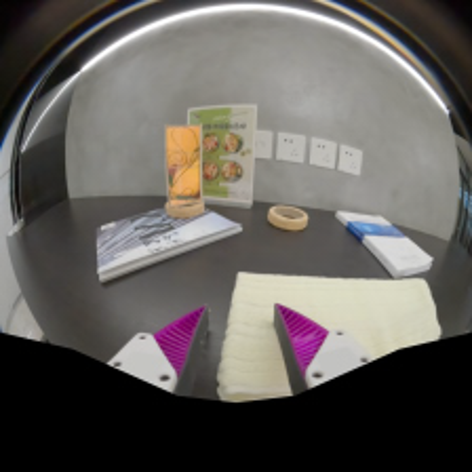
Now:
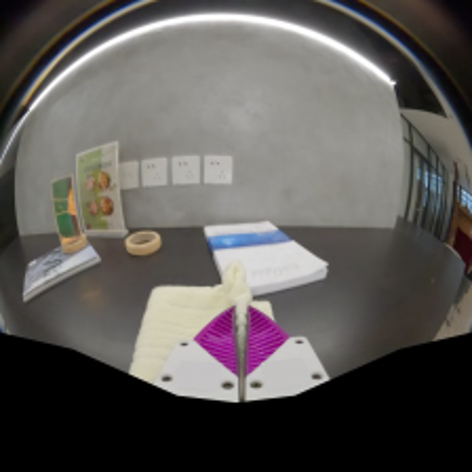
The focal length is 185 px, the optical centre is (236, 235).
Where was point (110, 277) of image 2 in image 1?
[271, 251]
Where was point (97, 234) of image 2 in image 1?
[212, 202]
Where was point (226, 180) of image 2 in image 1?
[355, 171]
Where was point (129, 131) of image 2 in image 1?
[262, 99]
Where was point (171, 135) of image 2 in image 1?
[310, 116]
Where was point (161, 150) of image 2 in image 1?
[299, 127]
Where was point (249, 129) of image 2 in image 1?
[374, 131]
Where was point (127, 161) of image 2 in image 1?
[260, 128]
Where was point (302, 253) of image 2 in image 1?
[415, 248]
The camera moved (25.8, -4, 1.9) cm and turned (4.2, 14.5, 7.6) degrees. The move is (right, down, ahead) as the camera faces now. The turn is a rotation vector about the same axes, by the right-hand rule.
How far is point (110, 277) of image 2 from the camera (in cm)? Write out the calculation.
Same point in image 1: (271, 251)
Lens distortion: too large to triangulate
Estimated depth ≈ 32.4 cm
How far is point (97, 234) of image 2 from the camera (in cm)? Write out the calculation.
Same point in image 1: (212, 202)
Lens distortion: too large to triangulate
Estimated depth ≈ 51.2 cm
